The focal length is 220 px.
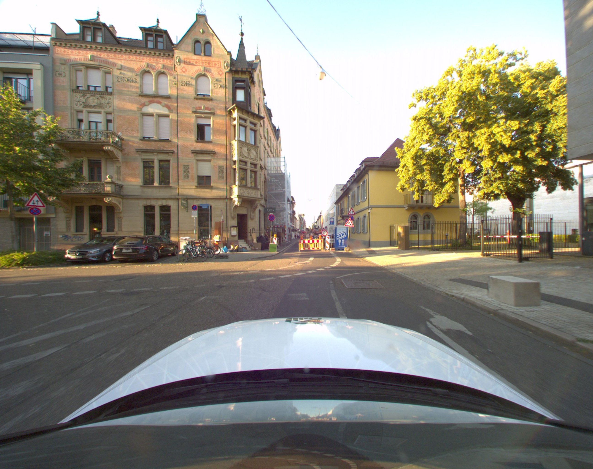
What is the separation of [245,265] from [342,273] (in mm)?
5120

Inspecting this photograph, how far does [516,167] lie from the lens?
14.5 metres

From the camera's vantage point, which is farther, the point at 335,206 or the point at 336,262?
the point at 335,206

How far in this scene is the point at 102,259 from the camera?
40.2 ft

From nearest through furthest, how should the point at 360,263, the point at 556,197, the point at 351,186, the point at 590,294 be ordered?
the point at 590,294, the point at 360,263, the point at 351,186, the point at 556,197

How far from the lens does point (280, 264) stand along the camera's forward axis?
37.0 feet

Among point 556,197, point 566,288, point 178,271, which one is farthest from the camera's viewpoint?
point 556,197

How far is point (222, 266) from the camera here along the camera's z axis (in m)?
10.6

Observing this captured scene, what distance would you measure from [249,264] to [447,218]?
21789 mm

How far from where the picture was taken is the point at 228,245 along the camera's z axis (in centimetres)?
1873

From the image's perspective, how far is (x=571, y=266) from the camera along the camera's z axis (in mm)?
8454

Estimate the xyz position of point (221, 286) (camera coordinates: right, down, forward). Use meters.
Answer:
(-2.33, 1.54, 6.54)

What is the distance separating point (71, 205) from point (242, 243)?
1325 centimetres

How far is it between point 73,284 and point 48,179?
10.1m

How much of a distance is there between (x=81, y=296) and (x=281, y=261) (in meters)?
8.29

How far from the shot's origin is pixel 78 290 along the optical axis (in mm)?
6414

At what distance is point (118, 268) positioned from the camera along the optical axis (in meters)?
10.7

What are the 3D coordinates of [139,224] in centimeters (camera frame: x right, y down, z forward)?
(-1310, -70, 1801)

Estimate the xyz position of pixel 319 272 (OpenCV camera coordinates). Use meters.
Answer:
(0.72, 1.53, 8.69)

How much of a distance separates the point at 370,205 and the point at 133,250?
1909 centimetres

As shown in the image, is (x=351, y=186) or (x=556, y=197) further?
(x=556, y=197)

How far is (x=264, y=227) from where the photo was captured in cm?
2448
